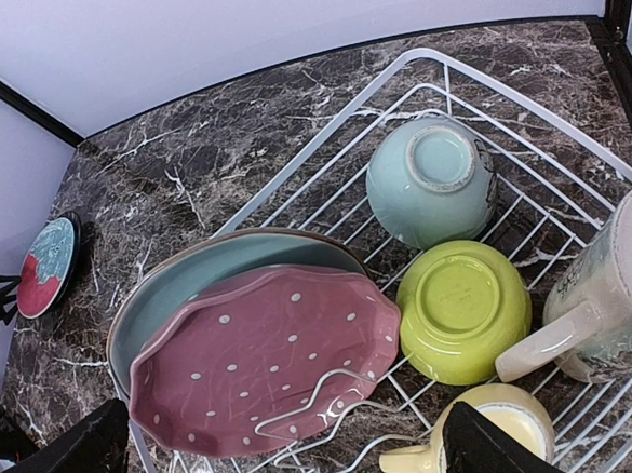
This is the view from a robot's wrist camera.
If I widen the canvas only on the side where the yellow mug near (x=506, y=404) lies relative to the gripper, do I extend the left or right edge?
=> right
Laying a cloth over one half of the frame, right or left, which half leaves the yellow mug covered?
=> right
Would pulling the lime-green bowl near (x=462, y=296) to the right bring it closer to the centre of the photo?
=> no
